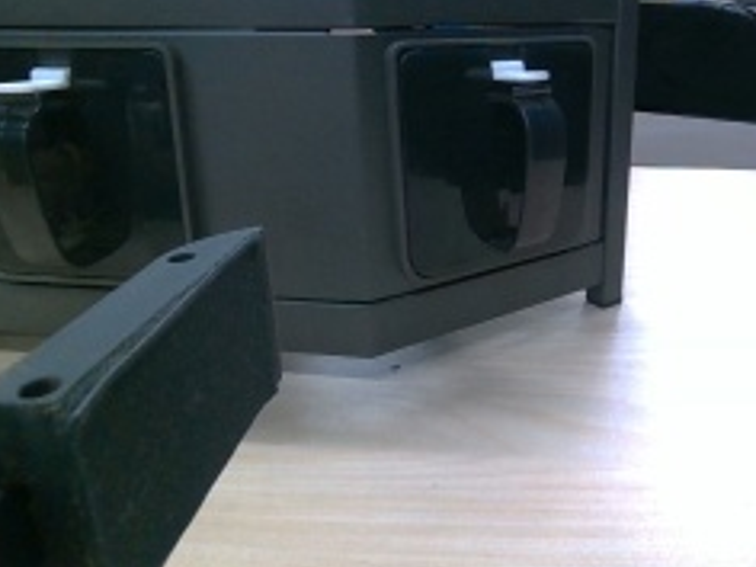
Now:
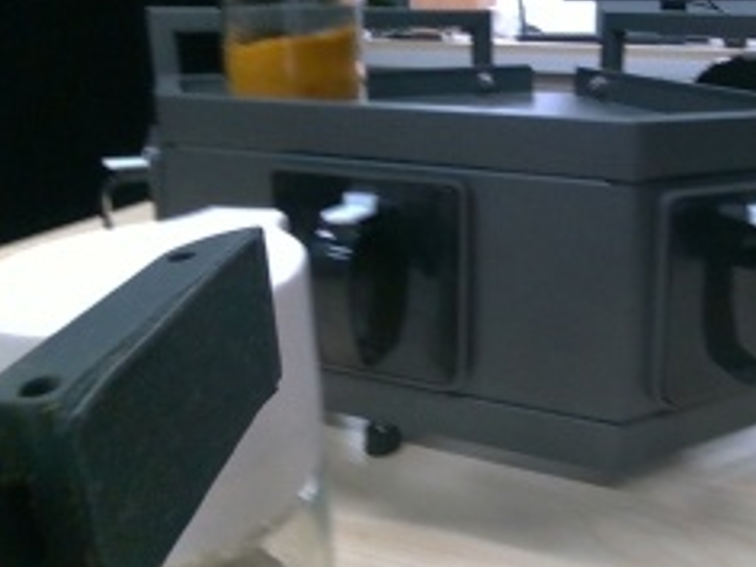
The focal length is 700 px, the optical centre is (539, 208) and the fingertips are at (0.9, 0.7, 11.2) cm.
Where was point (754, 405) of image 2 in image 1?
[524, 282]
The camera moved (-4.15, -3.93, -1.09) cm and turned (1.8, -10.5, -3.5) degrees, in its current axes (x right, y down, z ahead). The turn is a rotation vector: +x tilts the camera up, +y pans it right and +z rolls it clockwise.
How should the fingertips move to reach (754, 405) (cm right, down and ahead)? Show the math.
Match in image 1: (524, 282)
Lens distortion: small
With the camera's turn undone = (524, 282) rotated by (-1.8, 10.5, 3.5) degrees = (648, 308)
Shift in x = 648 - 754 = -106 px
Pixels from centre = 648 - 539 = 109 px
Depth = (focal length * move right - pixels from centre * move ahead) / shift = (700 * (-4.15) - 109 * (-1.09)) / (-106) = (-2905 - (-118.81)) / (-106) = -2786.19 / (-106) = 26.3 cm
Right of the camera = (x - centre x) * depth / focal length = (754 - 539) * 26.3 / 700 = 8.1 cm
Down from the camera = (y - centre y) * depth / focal length = (405 - 208) * 26.3 / 700 = 7.4 cm
Offset = (right, down, depth) - fingertips = (8.1, 7.4, 26.3) - (0.9, 0.7, 11.2) = (7.2, 6.7, 15.1) cm
Between the fingers? no
